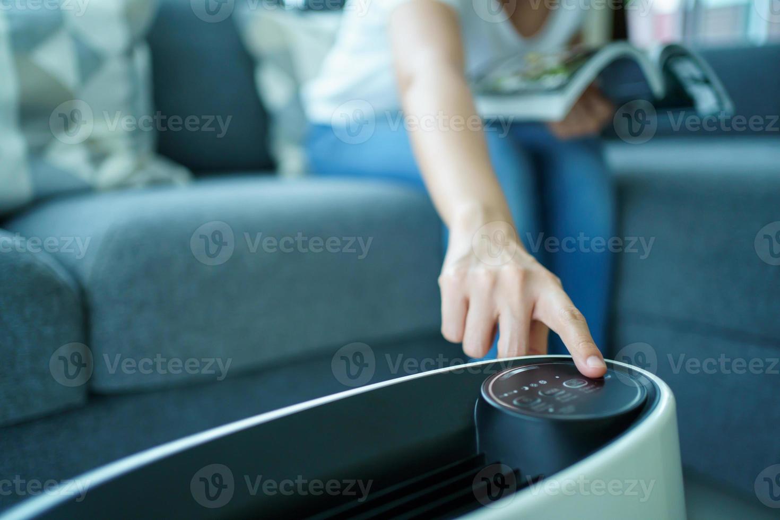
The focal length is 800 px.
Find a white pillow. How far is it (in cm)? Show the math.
Pixel: (286, 71)
Edges: (286, 10), (286, 175)
Span in pixels = 175 - 10 = 165 px
Physical span ≈ 33.9 cm
Depth = focal length * physical span / span in pixels = 800 * 33.9 / 165 = 164.4 cm
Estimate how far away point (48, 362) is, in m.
0.95
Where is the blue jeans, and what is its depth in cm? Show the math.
Pixel: (529, 189)
Edges: (314, 126), (607, 237)
Span in pixels = sqrt((607 - 314)^2 + (237 - 126)^2) = 313 px
Physical span ≈ 46.9 cm
Depth = focal length * physical span / span in pixels = 800 * 46.9 / 313 = 119.9 cm
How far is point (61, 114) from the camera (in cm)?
131.9
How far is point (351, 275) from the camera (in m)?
1.15
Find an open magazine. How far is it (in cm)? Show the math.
Pixel: (615, 74)
Edges: (472, 86), (715, 76)
Span in pixels = sqrt((715 - 472)^2 + (86 - 76)^2) = 243 px
Physical span ≈ 34.4 cm
Depth = focal length * physical span / span in pixels = 800 * 34.4 / 243 = 113.3 cm
